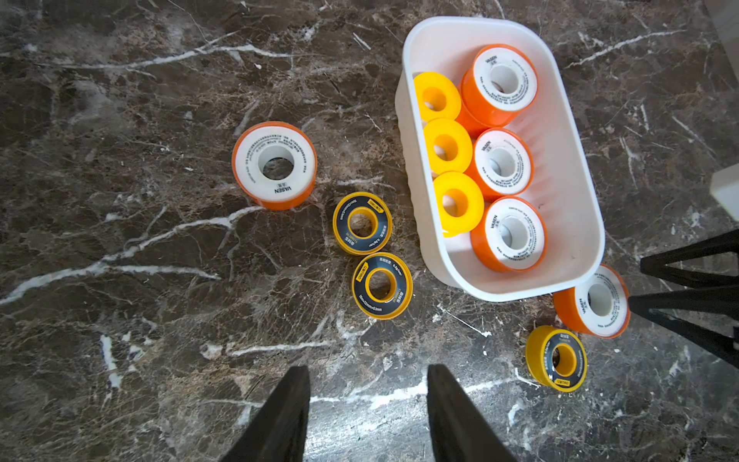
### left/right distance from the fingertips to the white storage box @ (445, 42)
79 mm to the right

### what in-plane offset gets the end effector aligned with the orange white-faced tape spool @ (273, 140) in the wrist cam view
83 mm to the left, 51 mm up

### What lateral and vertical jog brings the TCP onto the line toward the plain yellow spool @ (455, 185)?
87 mm to the right, 11 mm up

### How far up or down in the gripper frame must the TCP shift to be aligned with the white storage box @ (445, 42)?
129 mm up

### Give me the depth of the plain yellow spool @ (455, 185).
253 mm

